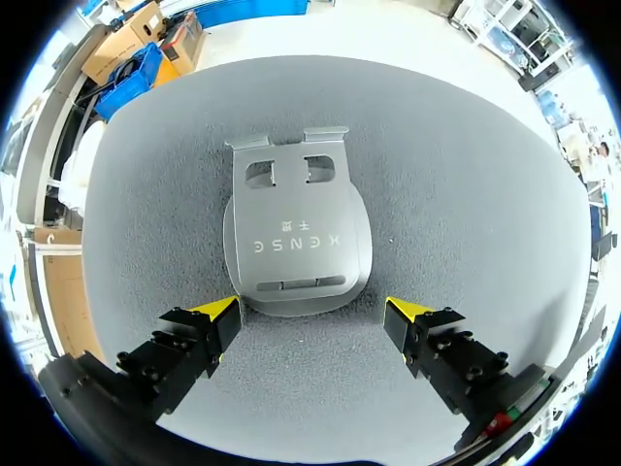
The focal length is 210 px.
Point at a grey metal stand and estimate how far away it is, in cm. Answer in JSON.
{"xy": [296, 234], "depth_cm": 9.5}
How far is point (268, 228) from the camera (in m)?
0.095
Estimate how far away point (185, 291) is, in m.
0.107
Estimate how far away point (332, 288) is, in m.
0.094
